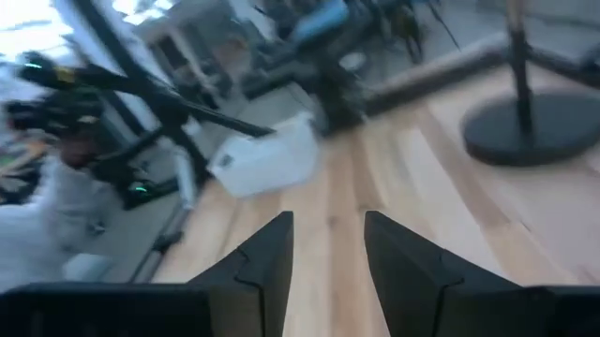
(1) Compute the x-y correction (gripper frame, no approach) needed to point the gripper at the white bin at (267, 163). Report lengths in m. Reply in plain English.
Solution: To line the gripper up with the white bin at (267, 163) in its own frame, it should move 0.073 m left and 0.124 m down.
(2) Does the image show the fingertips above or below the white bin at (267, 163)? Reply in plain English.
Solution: In the image, the fingertips are below the white bin at (267, 163).
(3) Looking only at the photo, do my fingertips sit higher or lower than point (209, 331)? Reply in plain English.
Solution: The fingertips are higher in the photo.
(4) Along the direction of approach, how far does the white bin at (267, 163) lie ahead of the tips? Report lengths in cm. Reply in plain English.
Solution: Projected onto the approach axis, the distance from the fingertips to the white bin at (267, 163) comes to 42.0 cm.
